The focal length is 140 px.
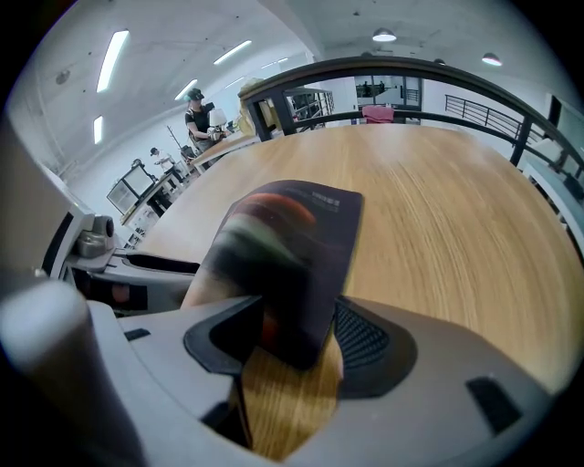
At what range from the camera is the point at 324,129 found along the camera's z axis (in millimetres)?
440

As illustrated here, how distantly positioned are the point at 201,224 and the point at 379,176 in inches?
13.24

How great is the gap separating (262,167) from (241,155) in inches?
10.12

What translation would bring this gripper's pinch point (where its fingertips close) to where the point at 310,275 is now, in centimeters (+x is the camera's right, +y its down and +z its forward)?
(2.0, -1.2, 1.5)

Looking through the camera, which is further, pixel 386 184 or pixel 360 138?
pixel 360 138

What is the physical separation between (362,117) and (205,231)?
701mm

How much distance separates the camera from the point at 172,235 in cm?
26.0

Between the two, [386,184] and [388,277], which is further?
[386,184]

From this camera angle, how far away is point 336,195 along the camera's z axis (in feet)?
0.598

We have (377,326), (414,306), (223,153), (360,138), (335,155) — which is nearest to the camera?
(377,326)

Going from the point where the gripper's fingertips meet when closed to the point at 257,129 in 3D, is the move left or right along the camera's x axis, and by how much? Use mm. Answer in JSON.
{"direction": "left", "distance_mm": 197}

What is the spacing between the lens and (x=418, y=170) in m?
0.179

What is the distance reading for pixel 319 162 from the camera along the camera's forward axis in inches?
10.53

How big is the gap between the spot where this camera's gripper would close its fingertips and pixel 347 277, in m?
0.054

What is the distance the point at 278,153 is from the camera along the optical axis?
0.371 metres

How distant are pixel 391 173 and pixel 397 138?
20.6cm

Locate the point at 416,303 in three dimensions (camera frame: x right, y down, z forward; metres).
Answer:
(0.099, 0.060, 0.083)

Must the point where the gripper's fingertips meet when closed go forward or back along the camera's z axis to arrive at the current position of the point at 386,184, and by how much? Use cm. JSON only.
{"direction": "forward", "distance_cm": 7.1}

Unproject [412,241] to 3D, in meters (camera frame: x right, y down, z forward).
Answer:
(0.120, 0.012, 0.116)

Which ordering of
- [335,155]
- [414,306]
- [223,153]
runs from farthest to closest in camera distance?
[223,153] > [335,155] > [414,306]

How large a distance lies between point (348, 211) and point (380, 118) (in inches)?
22.50

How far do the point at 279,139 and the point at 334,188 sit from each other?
0.454 metres

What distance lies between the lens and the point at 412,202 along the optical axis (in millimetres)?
145

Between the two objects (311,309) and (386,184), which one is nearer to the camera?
(311,309)

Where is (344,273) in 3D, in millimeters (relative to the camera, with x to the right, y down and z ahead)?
(44, 40, 119)

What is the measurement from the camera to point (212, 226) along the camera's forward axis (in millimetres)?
227

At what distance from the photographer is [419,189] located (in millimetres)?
154
